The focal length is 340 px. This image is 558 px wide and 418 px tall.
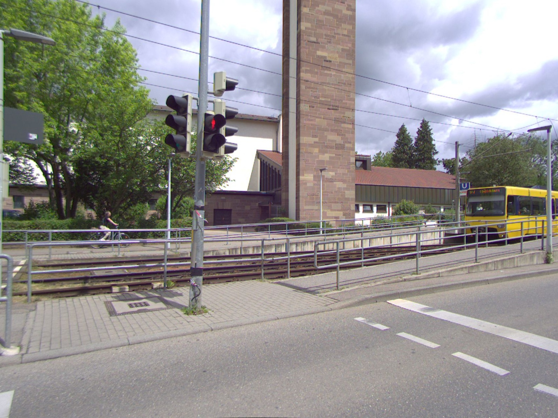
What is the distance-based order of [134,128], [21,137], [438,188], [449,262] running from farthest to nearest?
1. [438,188]
2. [134,128]
3. [449,262]
4. [21,137]

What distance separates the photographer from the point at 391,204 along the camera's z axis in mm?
34976

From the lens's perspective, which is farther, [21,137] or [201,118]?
[21,137]

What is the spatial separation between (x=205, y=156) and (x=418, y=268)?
565 cm

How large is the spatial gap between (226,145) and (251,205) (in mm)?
33670

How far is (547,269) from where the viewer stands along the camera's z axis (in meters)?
9.75

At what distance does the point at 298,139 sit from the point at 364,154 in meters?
16.8

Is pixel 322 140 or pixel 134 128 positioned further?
pixel 322 140

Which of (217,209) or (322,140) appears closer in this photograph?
(322,140)

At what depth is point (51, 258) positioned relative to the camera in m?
10.9

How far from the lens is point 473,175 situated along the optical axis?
38977 mm

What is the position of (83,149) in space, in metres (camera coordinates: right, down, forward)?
(-9.38, -2.72, 16.00)

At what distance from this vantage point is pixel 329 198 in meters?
28.5

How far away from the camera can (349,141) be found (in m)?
29.2

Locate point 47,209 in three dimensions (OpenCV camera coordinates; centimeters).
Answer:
(-1121, 4, 1603)

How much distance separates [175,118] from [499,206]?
83.7 ft

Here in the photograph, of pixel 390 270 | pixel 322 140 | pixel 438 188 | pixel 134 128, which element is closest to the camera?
pixel 390 270

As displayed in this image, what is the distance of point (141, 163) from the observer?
17.0 m

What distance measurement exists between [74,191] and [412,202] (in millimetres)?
26773

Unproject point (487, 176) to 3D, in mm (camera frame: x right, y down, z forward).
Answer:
(22122, -3355, 37934)

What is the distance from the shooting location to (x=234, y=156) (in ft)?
147

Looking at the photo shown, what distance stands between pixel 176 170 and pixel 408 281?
14.5m

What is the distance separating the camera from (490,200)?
22.8 meters
